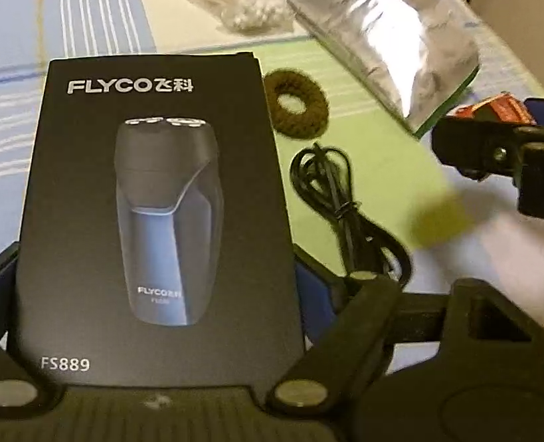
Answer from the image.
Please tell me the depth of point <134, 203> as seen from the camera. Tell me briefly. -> Looks like 137 mm.
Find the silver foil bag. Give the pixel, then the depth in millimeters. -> <374, 22>, 316 mm
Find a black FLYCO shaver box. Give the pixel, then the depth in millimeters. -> <157, 201>, 138 mm
